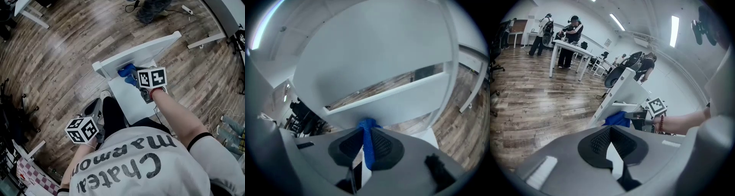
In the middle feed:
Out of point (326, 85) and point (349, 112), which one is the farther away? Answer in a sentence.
Point (349, 112) is further away.

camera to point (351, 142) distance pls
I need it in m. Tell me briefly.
Somewhere near 0.07 m.

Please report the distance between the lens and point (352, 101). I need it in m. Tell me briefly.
1.56 m from the camera.

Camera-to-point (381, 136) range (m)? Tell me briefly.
Maybe 0.07 m.

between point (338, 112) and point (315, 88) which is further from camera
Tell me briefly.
Looks like point (338, 112).

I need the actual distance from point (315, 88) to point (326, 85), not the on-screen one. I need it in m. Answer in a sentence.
It comes to 0.03 m.

